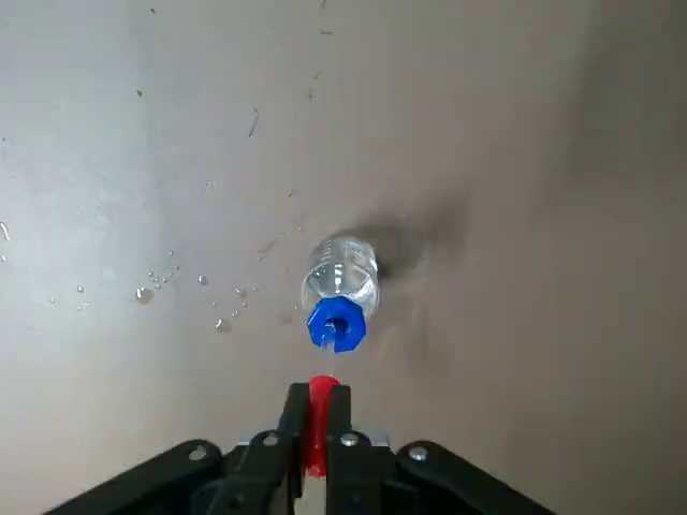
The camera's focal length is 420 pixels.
Prompt: Estimate how far the blue collar at (336,323) lies from the spot at (528,392) in the physical scene. A rough figure will do. Say it as you would aloud.
Response: Two hundred fifty millimetres.

Prompt: Say which is more distant from the camera: the spot at (466,72) or the spot at (98,330).
Response: The spot at (98,330).

Prompt: Which is closer to the camera if you compare the blue collar at (336,323) and the spot at (546,402)?
Response: The blue collar at (336,323).

Prompt: Can you see whether the spot at (528,392) or the spot at (199,178) is farther from the camera?
Response: The spot at (528,392).

Prompt: Checking: how far is the spot at (438,216) from my camera right now? A rough figure will do. Say it as you would aloud.
Response: Three hundred thirty-six millimetres.

Prompt: From the viewpoint of this shot, is the spot at (327,215) under 250 millimetres away?
Response: No.

